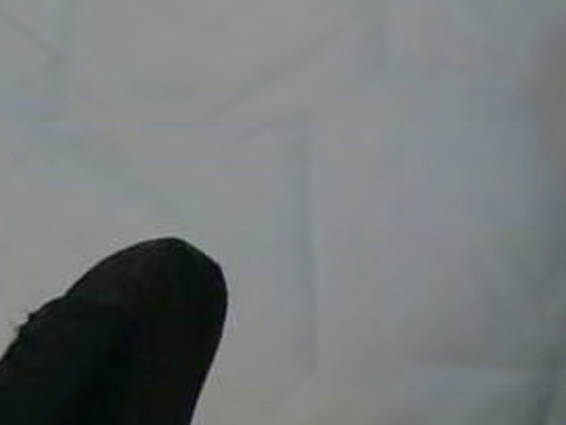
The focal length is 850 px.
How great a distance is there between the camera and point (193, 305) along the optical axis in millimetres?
92

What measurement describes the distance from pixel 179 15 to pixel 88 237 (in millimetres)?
95

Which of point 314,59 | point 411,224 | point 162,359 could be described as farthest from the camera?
point 314,59

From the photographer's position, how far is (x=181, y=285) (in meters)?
0.09

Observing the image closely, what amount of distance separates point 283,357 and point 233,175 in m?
0.07

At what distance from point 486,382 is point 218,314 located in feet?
0.58

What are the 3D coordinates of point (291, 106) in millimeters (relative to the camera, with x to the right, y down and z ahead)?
(3, -36, 296)

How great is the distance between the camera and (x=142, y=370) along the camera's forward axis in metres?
0.08

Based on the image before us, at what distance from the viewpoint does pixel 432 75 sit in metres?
0.29

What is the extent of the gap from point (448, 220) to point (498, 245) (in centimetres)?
1.8

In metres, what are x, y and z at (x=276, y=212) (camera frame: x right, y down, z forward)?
(-0.002, 0.000, 0.277)

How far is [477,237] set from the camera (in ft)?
0.88

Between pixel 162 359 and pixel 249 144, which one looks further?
pixel 249 144

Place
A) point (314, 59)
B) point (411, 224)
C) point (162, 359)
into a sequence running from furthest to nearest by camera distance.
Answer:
point (314, 59), point (411, 224), point (162, 359)

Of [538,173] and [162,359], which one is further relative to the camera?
[538,173]

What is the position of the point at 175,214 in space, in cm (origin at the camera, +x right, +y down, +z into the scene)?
(-3.4, 0.1, 28.4)

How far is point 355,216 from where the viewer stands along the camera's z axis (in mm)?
273

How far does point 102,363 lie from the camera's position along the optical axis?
0.244ft

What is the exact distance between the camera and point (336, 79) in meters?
0.30

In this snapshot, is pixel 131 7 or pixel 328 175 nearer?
pixel 328 175

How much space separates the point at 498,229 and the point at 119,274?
7.90 inches

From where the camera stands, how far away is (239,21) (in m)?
0.32

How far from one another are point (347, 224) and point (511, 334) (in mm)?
63
